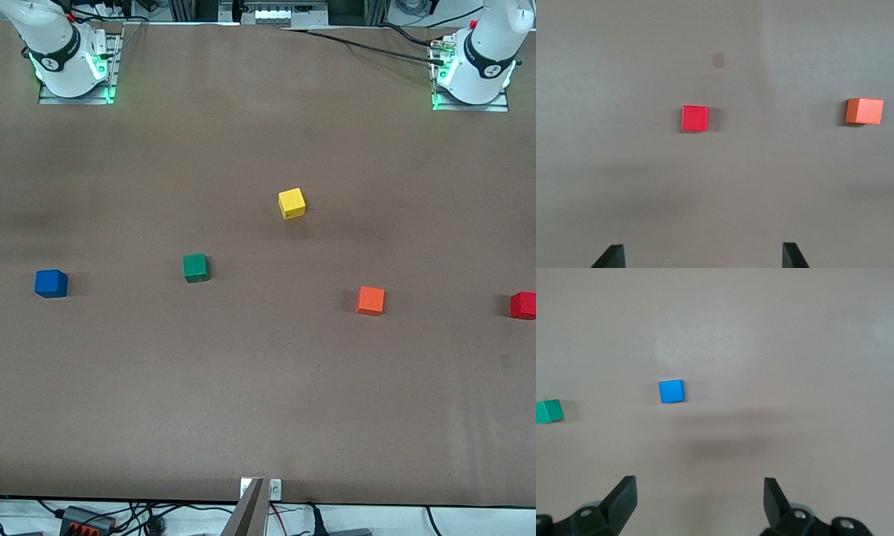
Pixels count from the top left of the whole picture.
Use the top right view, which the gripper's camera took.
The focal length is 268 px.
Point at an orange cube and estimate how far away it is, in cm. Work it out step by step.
Location: (864, 111)
Opposite edges: (863, 123), (865, 97)
Apparent size = sqrt((865 - 863)^2 + (123 - 97)^2) = 26 px
Actual size ≈ 5.1 cm
Depth = focal length * actual size / apparent size = 268 * 5.1 / 26 = 52.6 cm
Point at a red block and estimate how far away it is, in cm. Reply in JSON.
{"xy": [694, 118], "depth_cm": 53.2}
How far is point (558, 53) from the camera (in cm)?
55.7
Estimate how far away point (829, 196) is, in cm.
58.8
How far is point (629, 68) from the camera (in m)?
0.558
